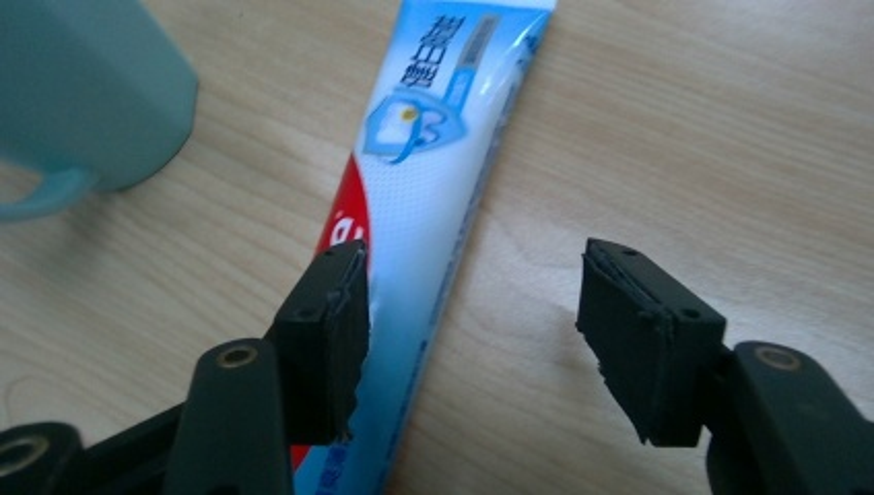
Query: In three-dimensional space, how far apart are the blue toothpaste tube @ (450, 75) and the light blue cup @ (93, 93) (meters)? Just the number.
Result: 0.114
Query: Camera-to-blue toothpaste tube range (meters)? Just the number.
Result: 0.142
